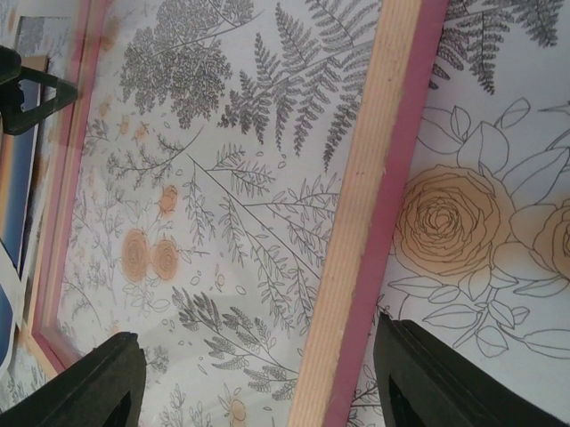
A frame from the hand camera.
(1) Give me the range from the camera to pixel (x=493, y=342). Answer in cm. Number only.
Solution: 12.7
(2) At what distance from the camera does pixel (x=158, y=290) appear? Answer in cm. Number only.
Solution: 24.9
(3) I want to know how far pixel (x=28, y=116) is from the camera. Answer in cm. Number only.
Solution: 32.4
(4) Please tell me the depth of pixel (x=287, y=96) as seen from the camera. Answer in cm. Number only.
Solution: 19.0
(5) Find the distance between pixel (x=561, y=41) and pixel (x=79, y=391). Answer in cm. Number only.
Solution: 15.6
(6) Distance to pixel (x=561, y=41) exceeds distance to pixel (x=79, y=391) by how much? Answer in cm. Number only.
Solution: 6.0
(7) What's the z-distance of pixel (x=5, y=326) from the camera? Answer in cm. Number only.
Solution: 45.9
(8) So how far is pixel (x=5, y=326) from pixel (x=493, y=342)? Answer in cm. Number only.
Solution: 55.1
